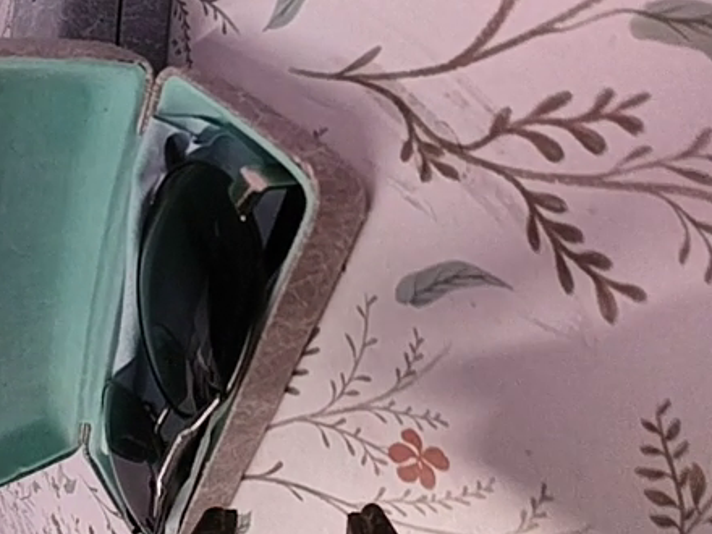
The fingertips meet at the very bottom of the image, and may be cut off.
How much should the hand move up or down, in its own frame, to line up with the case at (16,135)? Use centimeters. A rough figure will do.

6 cm up.

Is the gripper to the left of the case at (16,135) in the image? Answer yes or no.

No.

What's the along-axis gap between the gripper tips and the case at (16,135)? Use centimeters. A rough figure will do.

6 cm.

